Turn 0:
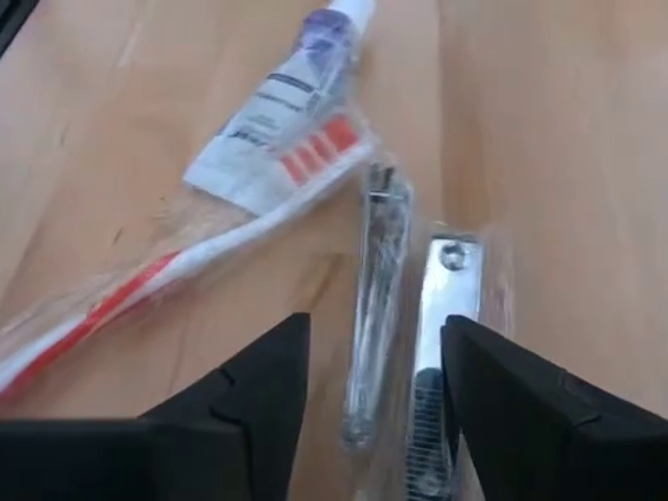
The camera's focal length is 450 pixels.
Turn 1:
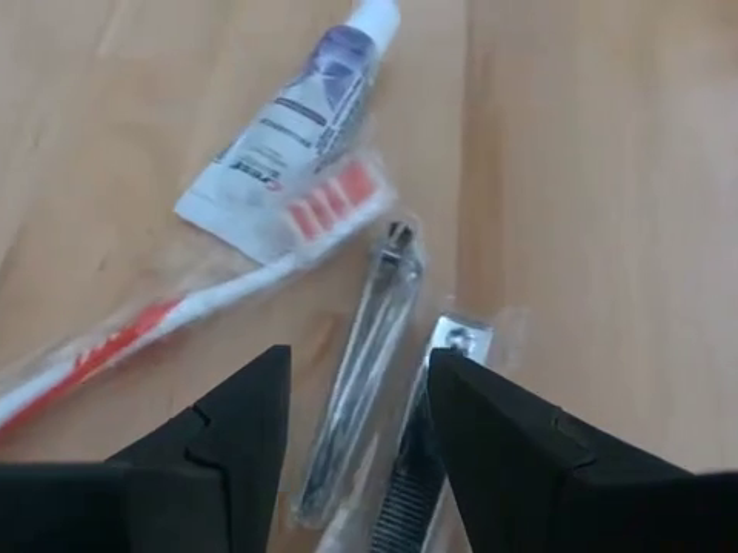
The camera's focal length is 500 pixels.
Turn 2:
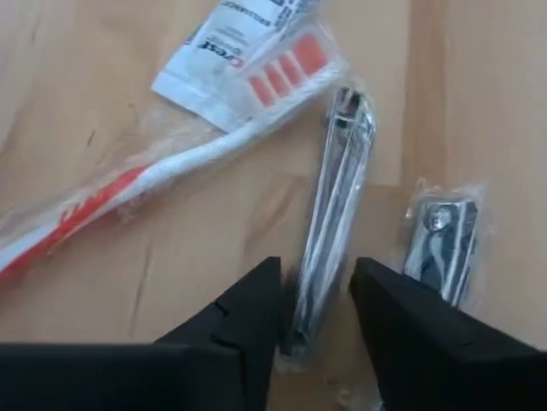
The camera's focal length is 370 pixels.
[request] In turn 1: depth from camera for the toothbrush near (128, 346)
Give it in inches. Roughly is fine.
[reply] That's 5 inches.
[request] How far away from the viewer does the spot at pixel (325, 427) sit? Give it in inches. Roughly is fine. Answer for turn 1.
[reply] 5 inches, roughly.
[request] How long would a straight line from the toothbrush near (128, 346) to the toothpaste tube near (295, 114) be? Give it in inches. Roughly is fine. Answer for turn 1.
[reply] It's about 3 inches.
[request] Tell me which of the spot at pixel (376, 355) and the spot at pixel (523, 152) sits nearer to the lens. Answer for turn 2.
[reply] It's the spot at pixel (376, 355).
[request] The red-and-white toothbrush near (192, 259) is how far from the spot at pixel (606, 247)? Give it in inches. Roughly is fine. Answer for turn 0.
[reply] Estimated: 5 inches.
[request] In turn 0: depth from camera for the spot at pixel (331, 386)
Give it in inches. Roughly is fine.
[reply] About 5 inches from the camera.
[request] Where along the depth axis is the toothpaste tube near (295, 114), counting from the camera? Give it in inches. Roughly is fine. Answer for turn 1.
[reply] The camera is 6 inches from the toothpaste tube near (295, 114).
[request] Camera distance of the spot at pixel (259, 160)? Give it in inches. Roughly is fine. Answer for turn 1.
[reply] Close to 6 inches.
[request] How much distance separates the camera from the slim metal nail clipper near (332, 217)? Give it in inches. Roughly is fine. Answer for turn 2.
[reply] It's about 4 inches away.
